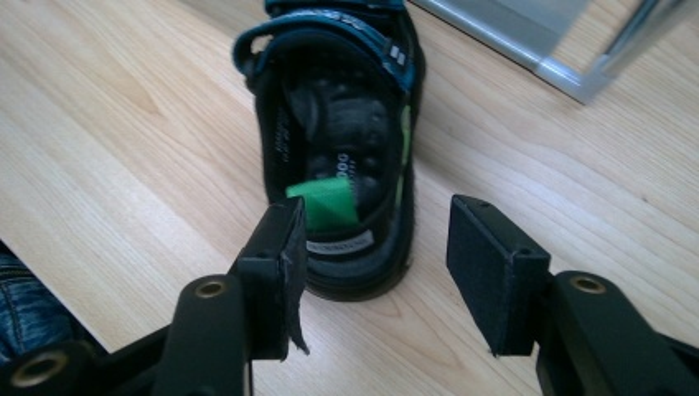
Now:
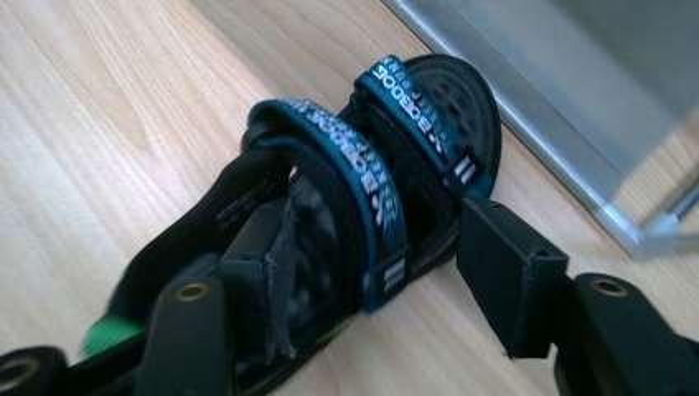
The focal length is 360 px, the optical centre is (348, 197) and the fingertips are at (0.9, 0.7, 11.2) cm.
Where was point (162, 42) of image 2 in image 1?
[152, 29]
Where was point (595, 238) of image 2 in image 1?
[544, 94]
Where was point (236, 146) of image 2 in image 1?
[228, 94]
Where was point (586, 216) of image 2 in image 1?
[530, 78]
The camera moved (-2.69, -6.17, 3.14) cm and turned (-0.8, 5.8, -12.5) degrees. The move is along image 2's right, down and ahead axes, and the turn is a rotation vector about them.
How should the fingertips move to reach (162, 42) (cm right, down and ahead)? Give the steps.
Match in image 1: (152, 29)
Lens distortion: small
Without the rotation = (152, 29) rotated by (0.8, -5.8, 12.5) degrees = (146, -32)
Disparity in y = -32 - 42 = -74 px
Pixels from centre = -32 - 197 = -229 px
Depth = (focal length * move down - pixels from centre * move ahead) / disparity = (360 * (-6.17) - (-229) * 3.14) / (-74) = (-2221.2 - (-719.06)) / (-74) = -1502.14 / (-74) = 20.3 cm
Right of the camera ≈ -10.6 cm
Down from the camera ≈ -8.9 cm
Offset = (right, down, depth) - fingertips = (-10.6, -8.9, 20.3) - (0.9, 0.7, 11.2) = (-11.5, -9.6, 9.1) cm
If I closed now, would that point be between the fingertips? no
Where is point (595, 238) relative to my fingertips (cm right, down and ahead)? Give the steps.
Match in image 1: (544, 94)
Lens distortion: small
Without the rotation = (544, 94) rotated by (0.8, -5.8, 12.5) degrees = (517, 133)
Disparity in y = 133 - 238 = -105 px
Pixels from centre = 133 - 197 = -64 px
Depth = (focal length * move down - pixels from centre * move ahead) / disparity = (360 * (-6.17) - (-64) * 3.14) / (-105) = (-2221.2 - (-200.96)) / (-105) = -2020.24 / (-105) = 19.2 cm
Right of the camera = (x - centre x) * depth / focal length = (595 - 348) * 19.2 / 360 = 13.2 cm
Down from the camera = (y - centre y) * depth / focal length = (238 - 197) * 19.2 / 360 = 2.2 cm
Offset = (right, down, depth) - fingertips = (13.2, 2.2, 19.2) - (0.9, 0.7, 11.2) = (12.3, 1.5, 8.0) cm
If I closed now, would that point be between the fingertips? no
